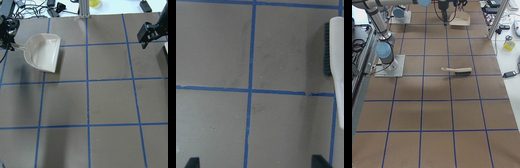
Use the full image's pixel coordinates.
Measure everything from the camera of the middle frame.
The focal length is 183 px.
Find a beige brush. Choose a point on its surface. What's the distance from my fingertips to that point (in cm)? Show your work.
Where the fingertips would meet: pixel (254, 160), depth ≈ 16.0 cm
Beige brush: pixel (337, 58), depth ≈ 44.8 cm
Ahead = object depth - fingertip depth = 44.8 - 16.0 = 28.8 cm
Right of the fingertips ≈ 22.7 cm
Down from the fingertips ≈ -14.6 cm
Distance = √(ahead² + right² + down²) = √(28.8² + 22.7² + (-14.6)²) = 39.5 cm
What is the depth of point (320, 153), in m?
0.511
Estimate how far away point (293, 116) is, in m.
0.506
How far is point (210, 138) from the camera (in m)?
0.507
